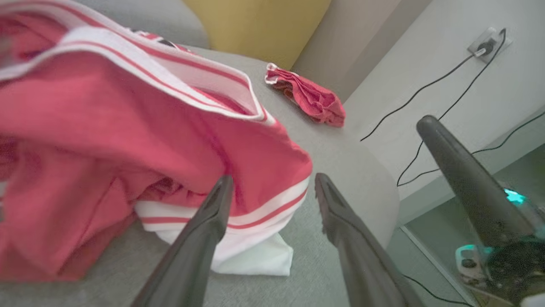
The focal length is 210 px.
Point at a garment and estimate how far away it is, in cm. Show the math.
Pixel: (316, 100)
Opposite edges: (299, 106), (312, 81)
Size in pixels = sqrt((312 - 299)**2 + (106 - 81)**2) = 28 px
Real size ~ 5.1 cm
Distance = focal length * real size / size in pixels = 210 * 5.1 / 28 = 38.2 cm
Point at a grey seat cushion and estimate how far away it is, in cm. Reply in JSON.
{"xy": [313, 288], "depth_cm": 19.5}
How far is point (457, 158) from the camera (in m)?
0.109
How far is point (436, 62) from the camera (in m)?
0.816
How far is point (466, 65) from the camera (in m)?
0.761
